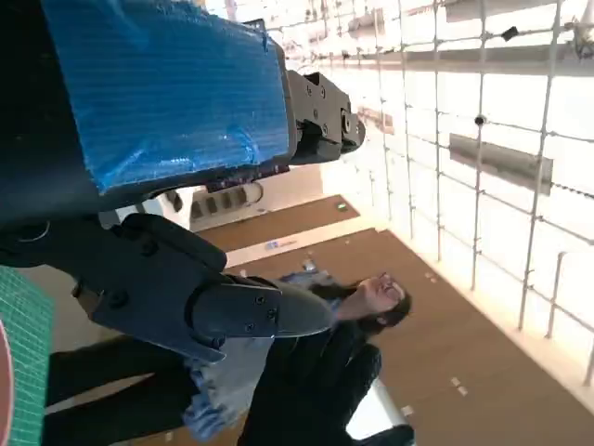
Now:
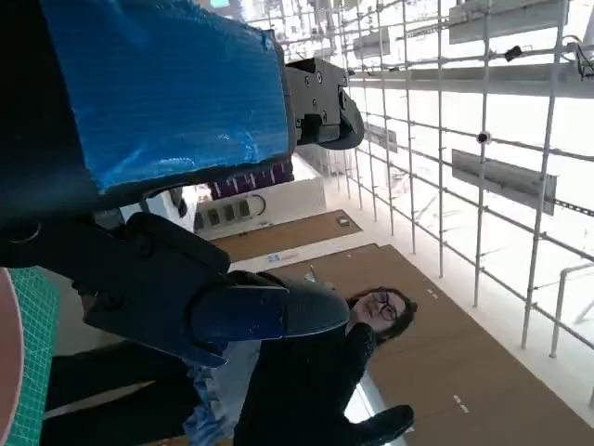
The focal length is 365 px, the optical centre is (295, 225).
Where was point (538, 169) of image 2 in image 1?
[535, 152]
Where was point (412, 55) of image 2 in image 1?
[408, 36]
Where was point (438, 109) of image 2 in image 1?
[435, 91]
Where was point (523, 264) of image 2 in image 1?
[521, 247]
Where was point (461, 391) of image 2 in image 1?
[460, 373]
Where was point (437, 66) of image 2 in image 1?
[433, 47]
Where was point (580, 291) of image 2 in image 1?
[577, 272]
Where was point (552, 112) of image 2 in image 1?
[549, 93]
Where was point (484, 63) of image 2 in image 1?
[480, 44]
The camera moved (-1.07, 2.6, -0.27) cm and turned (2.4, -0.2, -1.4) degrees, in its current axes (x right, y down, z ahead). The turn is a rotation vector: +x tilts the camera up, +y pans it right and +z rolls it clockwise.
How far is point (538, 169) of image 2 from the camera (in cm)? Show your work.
Same point in image 1: (535, 152)
Lens distortion: small
Without the rotation = (535, 152) rotated by (-2.4, 0.2, 1.4) degrees = (537, 173)
Disparity in y = 173 - 169 = 4 px, too small to triangulate
Estimated depth ≈ 254.4 cm
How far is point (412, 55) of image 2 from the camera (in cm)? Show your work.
Same point in image 1: (408, 36)
Lens distortion: small
Without the rotation = (408, 36) rotated by (-2.4, 0.2, 1.4) degrees = (411, 58)
Disparity in y = 58 - 55 = 3 px, too small to triangulate
Estimated depth ≈ 359.2 cm
